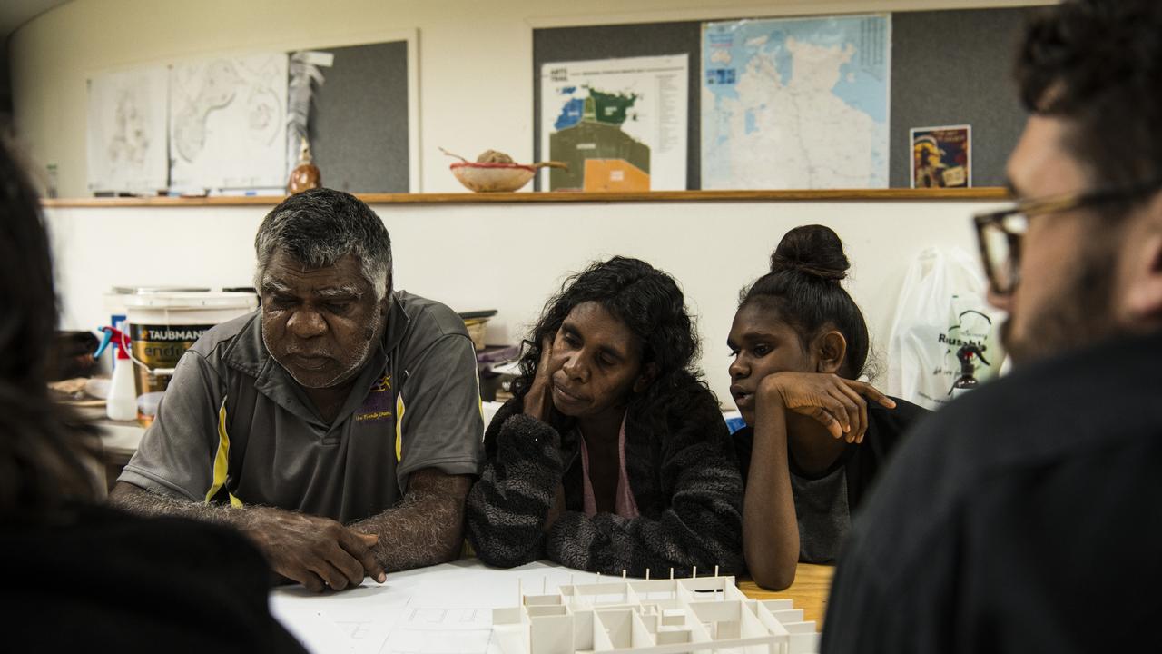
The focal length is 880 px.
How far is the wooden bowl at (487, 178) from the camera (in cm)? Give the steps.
Opposite edges: (450, 170), (536, 172)
Real size: about 26.5 cm
Apparent size = sqrt((536 - 450)^2 + (172 - 170)^2) = 86 px
Depth = focal length * real size / apparent size = 880 * 26.5 / 86 = 271.2 cm
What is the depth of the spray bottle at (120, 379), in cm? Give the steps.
Opposite edges: (109, 326), (124, 421)
Real size: about 27.2 cm
Apparent size = sqrt((124 - 109)^2 + (421 - 326)^2) = 96 px
Depth = focal length * real size / apparent size = 880 * 27.2 / 96 = 249.3 cm
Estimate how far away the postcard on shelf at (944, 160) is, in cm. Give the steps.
Opposite edges: (940, 126), (940, 188)
Real size: about 30.2 cm
Apparent size = 188 - 126 = 62 px
Depth = focal length * real size / apparent size = 880 * 30.2 / 62 = 428.6 cm
